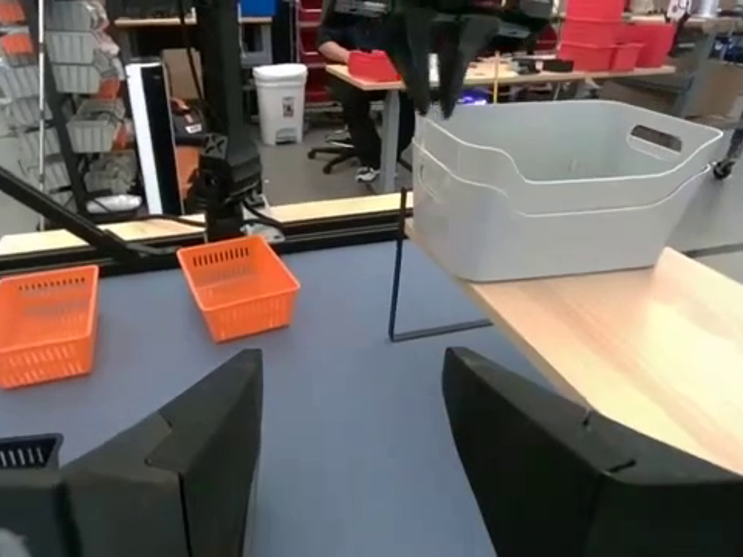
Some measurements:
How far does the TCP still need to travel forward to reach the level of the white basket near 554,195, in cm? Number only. 24.6
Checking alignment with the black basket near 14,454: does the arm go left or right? left
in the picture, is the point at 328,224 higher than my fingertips yes
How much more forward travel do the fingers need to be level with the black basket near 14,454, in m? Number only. 0.217
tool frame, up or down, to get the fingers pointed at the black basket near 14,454 down
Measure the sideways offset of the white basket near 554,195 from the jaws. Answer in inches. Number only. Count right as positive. 6.4
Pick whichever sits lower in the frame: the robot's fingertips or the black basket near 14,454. the black basket near 14,454
